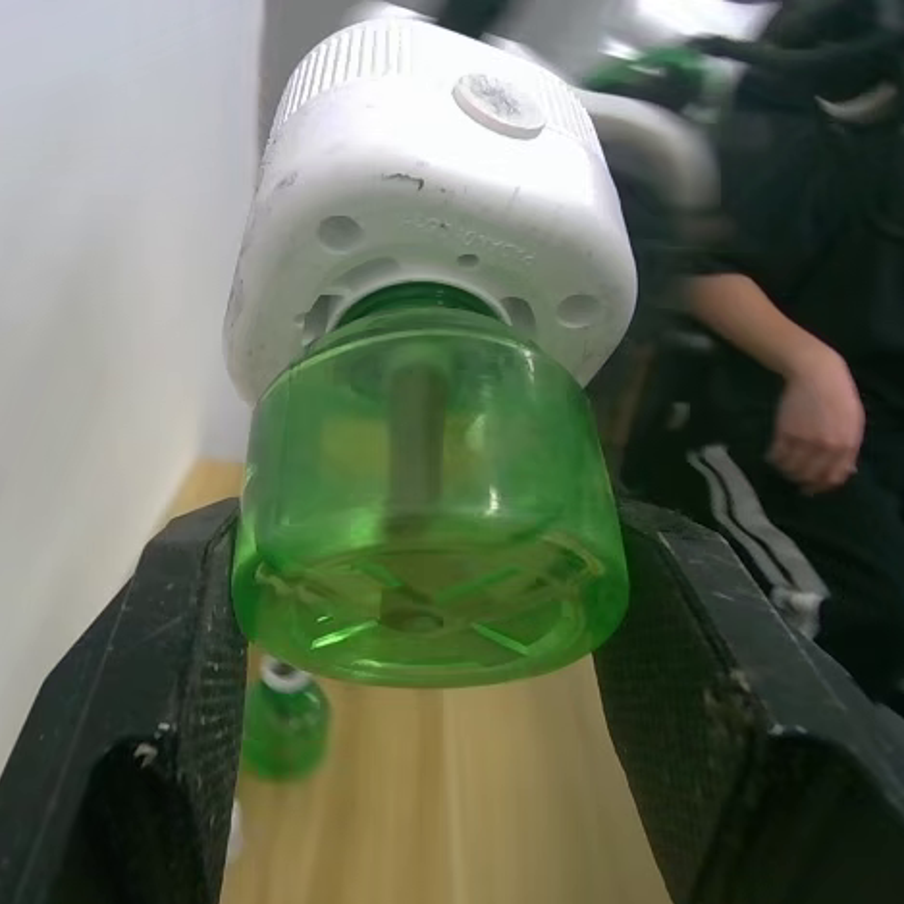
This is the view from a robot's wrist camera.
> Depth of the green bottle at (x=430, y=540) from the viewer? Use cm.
7.2
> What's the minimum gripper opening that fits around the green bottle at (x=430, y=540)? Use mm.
38
